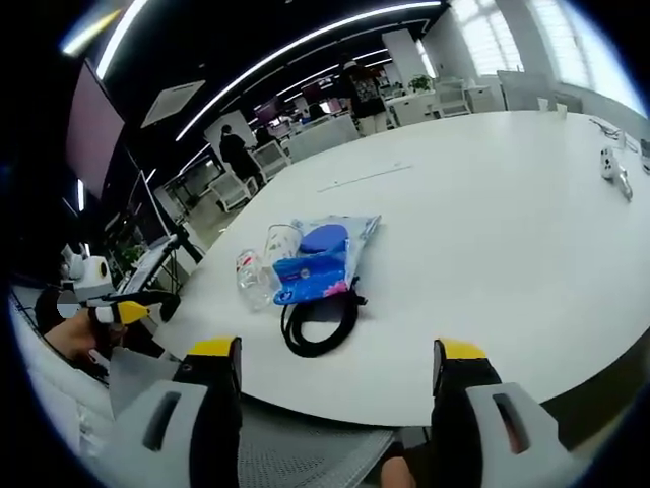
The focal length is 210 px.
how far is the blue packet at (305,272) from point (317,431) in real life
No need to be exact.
9 inches
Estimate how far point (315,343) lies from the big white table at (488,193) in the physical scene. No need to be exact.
15 inches
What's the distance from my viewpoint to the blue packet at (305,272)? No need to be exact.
12 inches
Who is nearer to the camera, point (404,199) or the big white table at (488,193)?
the big white table at (488,193)
